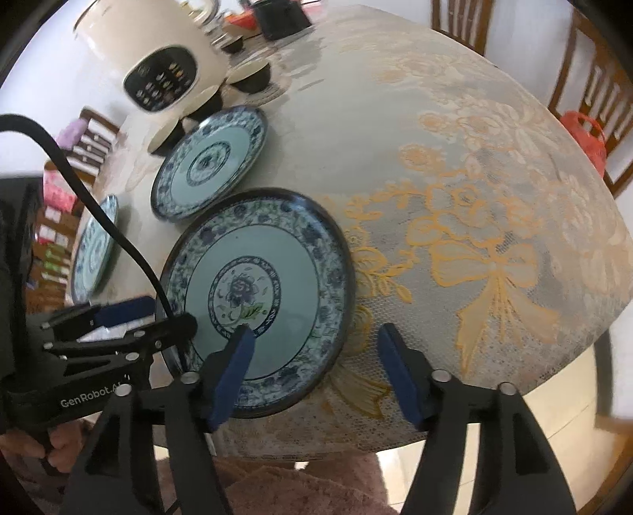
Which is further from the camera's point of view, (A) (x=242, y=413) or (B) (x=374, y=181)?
(B) (x=374, y=181)

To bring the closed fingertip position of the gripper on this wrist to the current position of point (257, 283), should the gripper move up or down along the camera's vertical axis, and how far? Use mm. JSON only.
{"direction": "up", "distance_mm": 26}

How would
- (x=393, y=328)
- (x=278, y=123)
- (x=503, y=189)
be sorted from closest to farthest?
(x=393, y=328) → (x=503, y=189) → (x=278, y=123)

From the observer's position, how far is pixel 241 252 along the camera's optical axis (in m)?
0.16

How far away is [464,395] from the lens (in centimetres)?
6.0

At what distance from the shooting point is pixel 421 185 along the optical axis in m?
0.14

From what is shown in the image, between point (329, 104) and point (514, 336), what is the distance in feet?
0.79

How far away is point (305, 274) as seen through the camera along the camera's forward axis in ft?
0.47

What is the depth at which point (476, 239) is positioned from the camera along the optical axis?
12.4cm

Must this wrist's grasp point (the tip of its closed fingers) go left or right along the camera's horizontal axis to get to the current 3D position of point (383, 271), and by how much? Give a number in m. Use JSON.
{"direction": "right", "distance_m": 0.037}

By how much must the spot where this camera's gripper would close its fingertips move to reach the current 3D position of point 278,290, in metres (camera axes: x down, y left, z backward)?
(-0.022, 0.024, -0.016)

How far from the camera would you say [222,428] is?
0.13 m

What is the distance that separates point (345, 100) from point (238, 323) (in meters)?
0.21

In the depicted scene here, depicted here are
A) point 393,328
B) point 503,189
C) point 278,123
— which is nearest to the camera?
point 393,328

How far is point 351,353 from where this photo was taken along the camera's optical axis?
0.13 metres

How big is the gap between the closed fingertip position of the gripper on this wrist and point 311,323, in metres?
0.007

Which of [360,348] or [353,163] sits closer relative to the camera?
[360,348]

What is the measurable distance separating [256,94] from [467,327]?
12.89 inches

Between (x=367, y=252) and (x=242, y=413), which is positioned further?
(x=367, y=252)

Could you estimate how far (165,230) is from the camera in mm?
210

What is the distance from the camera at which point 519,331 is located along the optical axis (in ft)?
0.33

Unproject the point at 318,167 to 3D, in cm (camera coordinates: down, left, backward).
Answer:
(-7.5, -0.1, -17.4)

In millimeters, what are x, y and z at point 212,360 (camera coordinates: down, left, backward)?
(36, 40, -82)

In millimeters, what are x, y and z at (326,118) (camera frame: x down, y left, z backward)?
(-133, -8, -192)

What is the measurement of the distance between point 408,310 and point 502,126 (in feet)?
0.60

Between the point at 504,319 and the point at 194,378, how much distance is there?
152 millimetres

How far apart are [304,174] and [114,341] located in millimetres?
170
